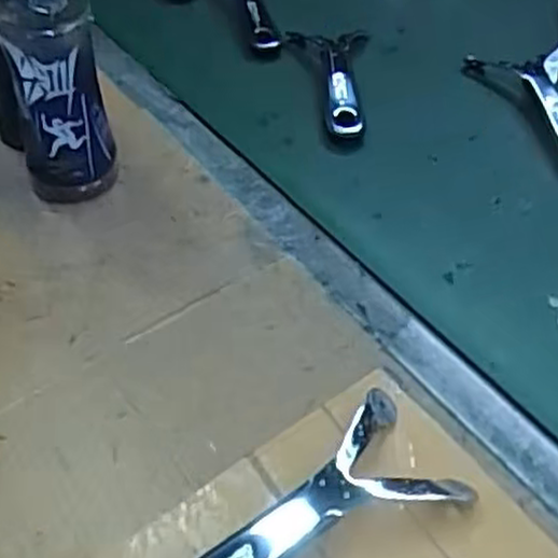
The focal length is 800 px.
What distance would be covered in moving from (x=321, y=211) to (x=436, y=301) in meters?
0.129

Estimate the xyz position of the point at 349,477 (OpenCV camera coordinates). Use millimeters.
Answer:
(39, 106, 450)

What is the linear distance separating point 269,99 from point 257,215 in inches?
6.23

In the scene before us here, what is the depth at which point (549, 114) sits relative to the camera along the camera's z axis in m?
0.689

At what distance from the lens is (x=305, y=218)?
635 millimetres

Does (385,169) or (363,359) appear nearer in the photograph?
(363,359)

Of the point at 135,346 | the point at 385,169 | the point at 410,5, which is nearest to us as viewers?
the point at 135,346

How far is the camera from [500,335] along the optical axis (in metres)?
0.540

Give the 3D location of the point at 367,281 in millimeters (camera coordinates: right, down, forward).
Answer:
(65, 1, 586)

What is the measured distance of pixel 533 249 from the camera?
0.590 meters

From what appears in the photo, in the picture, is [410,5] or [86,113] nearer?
[86,113]

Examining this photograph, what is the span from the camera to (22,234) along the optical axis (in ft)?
2.092

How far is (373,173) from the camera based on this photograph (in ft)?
2.169

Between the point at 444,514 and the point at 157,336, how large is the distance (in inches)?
8.80

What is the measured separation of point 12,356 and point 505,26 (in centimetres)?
71.7

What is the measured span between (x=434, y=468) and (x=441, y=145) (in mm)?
298

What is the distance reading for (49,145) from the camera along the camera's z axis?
0.622m

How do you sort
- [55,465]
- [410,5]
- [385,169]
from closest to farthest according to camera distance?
[55,465], [385,169], [410,5]

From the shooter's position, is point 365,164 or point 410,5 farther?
point 410,5

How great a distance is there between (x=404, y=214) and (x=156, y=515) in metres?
0.282

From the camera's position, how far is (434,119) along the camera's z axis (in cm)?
70.5

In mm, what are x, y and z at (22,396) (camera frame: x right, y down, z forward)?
(-162, 73, 539)

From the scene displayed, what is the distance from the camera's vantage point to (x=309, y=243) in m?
0.613
